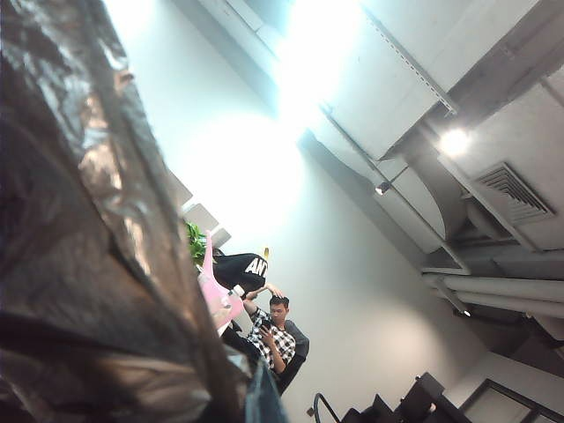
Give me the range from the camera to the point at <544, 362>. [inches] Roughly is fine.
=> about 184 inches
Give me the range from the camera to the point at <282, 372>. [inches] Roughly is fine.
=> about 143 inches
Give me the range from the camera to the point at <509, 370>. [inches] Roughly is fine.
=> about 197 inches
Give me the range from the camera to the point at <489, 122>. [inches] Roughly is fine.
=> about 129 inches
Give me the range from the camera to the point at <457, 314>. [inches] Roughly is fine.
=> about 221 inches
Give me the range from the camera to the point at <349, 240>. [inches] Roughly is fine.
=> about 210 inches
